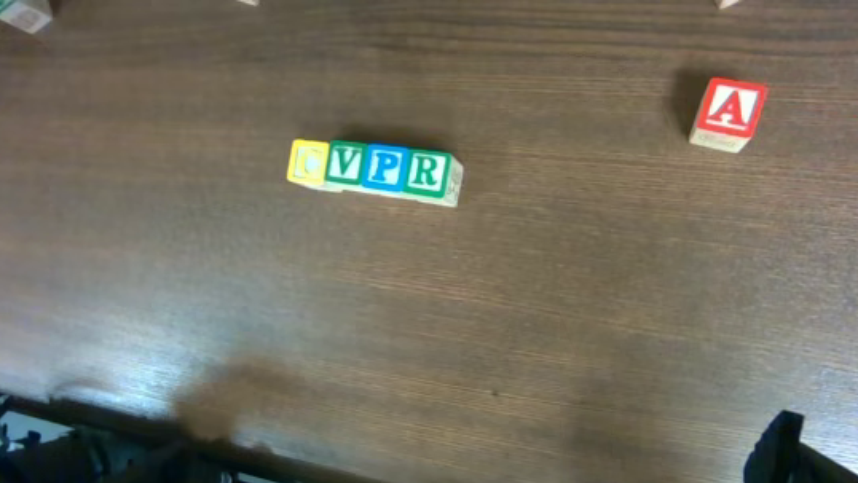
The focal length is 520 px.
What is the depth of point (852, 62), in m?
0.301
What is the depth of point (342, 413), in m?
0.391
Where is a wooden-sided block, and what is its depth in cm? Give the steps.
Pixel: (434, 176)
Edges: (407, 172), (459, 181)
Size in the image = √((459 - 407)² + (181 - 172)²) = 53 px
Physical size ≈ 3.5 cm
Depth = focal length × physical size / size in the image = 520 × 3.5 / 53 = 34.3 cm
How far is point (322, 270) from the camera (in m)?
0.397
